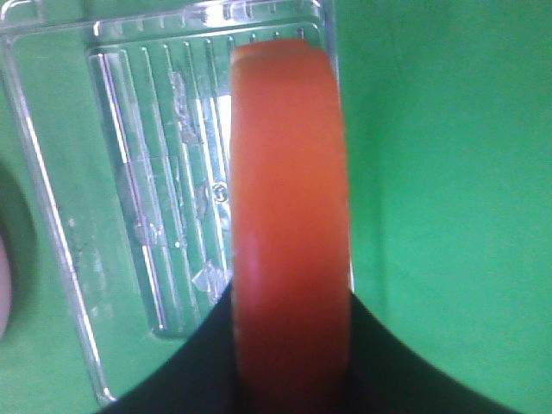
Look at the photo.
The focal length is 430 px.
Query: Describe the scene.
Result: A clear plastic tray with raised ridges lies on a green surface. A blurry, elongated orange-red object is close to the camera in front of it, with dark shapes at the bottom edge. Part of a pale, curved object shows at the left edge.
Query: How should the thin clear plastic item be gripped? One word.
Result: Gently
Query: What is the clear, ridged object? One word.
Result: Tray
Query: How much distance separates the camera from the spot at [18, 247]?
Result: Around 10.7 inches
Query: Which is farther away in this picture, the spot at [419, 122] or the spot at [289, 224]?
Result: The spot at [419, 122]
